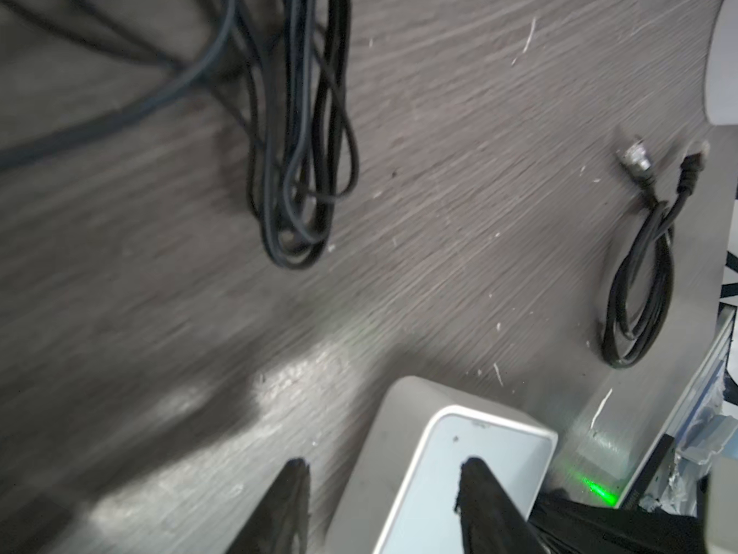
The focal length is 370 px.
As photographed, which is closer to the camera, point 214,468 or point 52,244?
point 52,244

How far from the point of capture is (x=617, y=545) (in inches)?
6.75

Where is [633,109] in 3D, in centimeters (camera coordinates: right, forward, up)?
(14.7, 19.9, 8.7)

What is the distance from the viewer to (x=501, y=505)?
0.246 ft

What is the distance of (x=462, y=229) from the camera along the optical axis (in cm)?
14.0

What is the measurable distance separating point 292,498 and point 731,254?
606mm

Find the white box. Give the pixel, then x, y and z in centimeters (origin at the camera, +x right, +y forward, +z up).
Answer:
(441,500), at (2.6, 13.1, -7.4)

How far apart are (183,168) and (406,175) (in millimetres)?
65

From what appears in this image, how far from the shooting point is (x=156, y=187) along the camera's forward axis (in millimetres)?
81

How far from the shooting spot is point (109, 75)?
2.85 inches

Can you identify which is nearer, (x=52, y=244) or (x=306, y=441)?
(x=52, y=244)

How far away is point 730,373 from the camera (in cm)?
52.0

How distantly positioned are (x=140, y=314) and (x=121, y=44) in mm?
51

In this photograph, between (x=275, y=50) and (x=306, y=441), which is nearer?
(x=275, y=50)

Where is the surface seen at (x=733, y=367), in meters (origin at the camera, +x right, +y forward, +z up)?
(0.525, 0.514, -0.122)

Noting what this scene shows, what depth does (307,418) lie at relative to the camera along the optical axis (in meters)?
0.118

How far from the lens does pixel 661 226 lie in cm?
22.3

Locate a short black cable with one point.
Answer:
(641, 275)

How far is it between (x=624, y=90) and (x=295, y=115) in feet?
0.646
